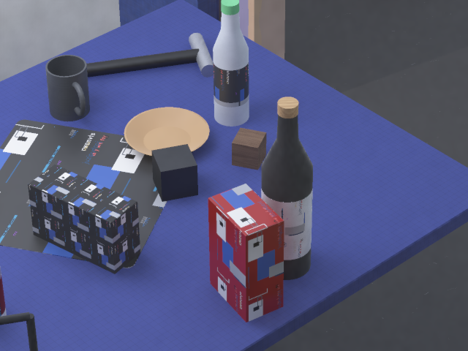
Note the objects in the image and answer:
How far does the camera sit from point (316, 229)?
2.526 m

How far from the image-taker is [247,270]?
229.6 cm

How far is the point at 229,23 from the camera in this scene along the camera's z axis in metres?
2.644

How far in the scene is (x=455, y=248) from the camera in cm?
368.6

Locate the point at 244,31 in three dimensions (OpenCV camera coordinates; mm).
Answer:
(26, -356, 3945)

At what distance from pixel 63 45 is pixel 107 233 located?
925 mm

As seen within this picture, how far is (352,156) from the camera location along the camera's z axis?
2.680 meters

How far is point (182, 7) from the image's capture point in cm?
306.4

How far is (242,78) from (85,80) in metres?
0.272

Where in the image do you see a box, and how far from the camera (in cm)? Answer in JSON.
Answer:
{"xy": [85, 219], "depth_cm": 241.6}

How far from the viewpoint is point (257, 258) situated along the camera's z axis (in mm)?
2294

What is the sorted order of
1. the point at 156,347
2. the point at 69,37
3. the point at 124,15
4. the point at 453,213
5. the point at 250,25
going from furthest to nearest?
1. the point at 124,15
2. the point at 250,25
3. the point at 69,37
4. the point at 453,213
5. the point at 156,347

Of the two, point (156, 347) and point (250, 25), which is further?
point (250, 25)

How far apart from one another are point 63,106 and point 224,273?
544mm

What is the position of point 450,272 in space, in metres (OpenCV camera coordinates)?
(0.488, 0.219, 3.618)

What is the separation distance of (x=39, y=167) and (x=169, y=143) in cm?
22.2

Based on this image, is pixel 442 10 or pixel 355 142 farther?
pixel 442 10

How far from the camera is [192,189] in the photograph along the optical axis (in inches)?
101.85
